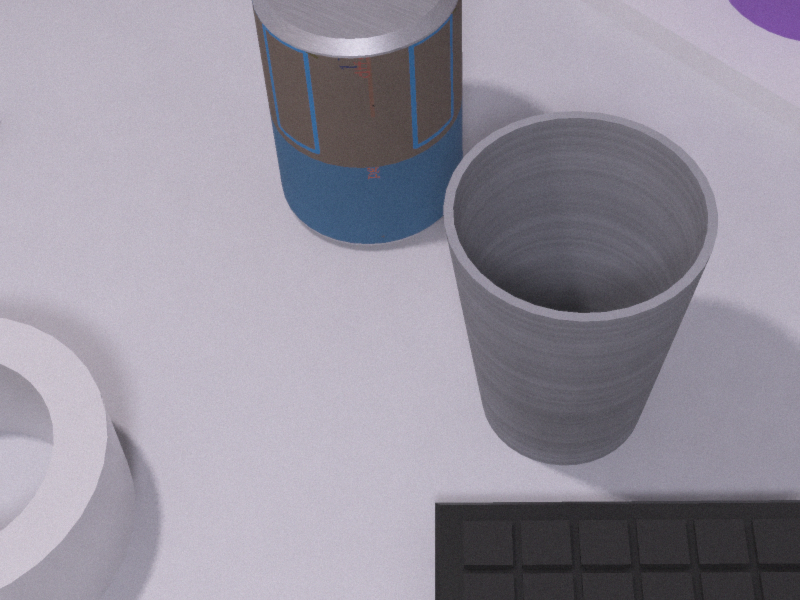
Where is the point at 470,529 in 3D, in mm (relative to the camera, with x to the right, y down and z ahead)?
(23, 76, 464)

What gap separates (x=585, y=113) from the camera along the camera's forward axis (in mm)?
452

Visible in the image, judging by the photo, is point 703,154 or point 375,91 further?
point 703,154

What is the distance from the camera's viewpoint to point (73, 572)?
0.45 meters

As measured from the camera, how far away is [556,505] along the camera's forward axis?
0.47 meters

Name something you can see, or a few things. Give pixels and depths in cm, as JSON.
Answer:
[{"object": "cup", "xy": [577, 251], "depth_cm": 49.4}]

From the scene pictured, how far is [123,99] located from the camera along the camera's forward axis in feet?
2.01

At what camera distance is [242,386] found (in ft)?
1.71

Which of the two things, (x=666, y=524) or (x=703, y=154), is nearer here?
(x=666, y=524)

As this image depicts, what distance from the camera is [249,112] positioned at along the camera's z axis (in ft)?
1.98

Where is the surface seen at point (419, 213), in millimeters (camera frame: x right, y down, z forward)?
(8, -34, 546)

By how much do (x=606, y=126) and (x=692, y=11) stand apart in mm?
185

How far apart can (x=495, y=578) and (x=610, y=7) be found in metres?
0.29

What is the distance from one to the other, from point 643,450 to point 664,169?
10.7cm

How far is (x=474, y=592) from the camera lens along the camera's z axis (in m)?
0.45

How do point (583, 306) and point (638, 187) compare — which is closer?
point (638, 187)

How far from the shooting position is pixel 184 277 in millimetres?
552

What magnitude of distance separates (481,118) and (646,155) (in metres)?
0.15
